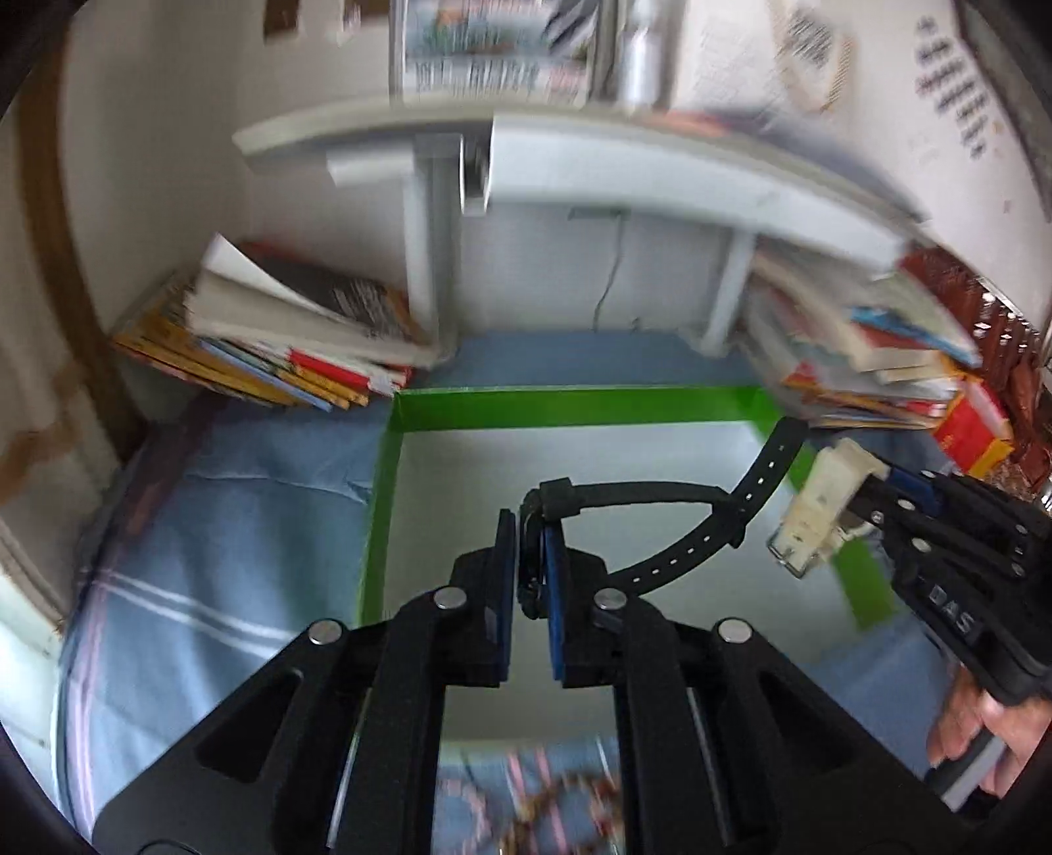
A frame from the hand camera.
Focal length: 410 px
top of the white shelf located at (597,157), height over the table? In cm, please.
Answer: 23.8
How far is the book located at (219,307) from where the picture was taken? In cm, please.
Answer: 22.7
